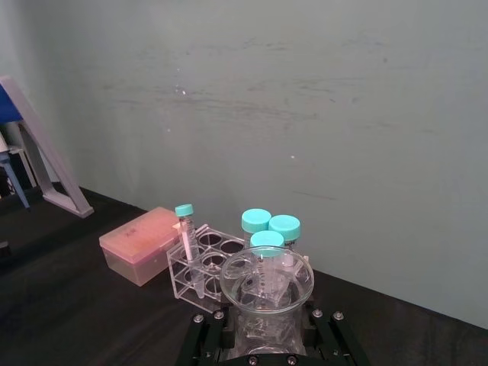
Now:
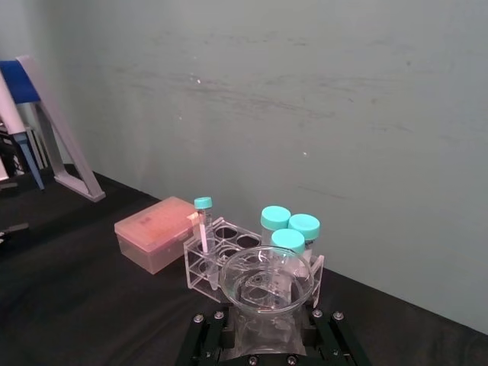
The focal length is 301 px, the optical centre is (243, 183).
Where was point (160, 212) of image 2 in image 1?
[145, 223]
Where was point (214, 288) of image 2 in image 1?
[201, 296]
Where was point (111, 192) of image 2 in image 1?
[100, 207]
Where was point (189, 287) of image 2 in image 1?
[176, 297]
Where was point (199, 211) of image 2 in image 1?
[181, 219]
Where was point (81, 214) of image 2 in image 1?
[68, 231]
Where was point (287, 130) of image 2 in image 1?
[273, 134]
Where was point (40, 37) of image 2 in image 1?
[28, 59]
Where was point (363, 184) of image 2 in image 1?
[352, 184]
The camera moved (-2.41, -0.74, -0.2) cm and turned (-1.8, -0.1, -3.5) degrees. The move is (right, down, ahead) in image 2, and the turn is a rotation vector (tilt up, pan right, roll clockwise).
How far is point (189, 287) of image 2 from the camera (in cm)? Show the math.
Same point in image 1: (176, 297)
Lens distortion: small
With the camera's turn undone = (176, 297) rotated by (1.8, 0.1, 3.5) degrees = (171, 282)
Shift in x = 171 - 189 = -18 px
Pixels from centre = 171 - 243 = -72 px
Depth = (focal length * move right - pixels from centre * move ahead) / shift = (301 * (-2.41) - (-72) * (-0.2)) / (-18) = (-725.41 - 14.4) / (-18) = -739.81 / (-18) = 41.1 cm
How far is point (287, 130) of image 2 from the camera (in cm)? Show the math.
Same point in image 1: (273, 134)
Lens distortion: small
With the camera's turn undone = (273, 134) rotated by (1.8, 0.1, 3.5) degrees = (277, 126)
Shift in x = 277 - 287 = -10 px
Pixels from centre = 277 - 243 = 34 px
Depth = (focal length * move right - pixels from centre * move ahead) / shift = (301 * (-2.41) - 34 * (-0.2)) / (-10) = (-725.41 - (-6.8)) / (-10) = -718.61 / (-10) = 71.9 cm
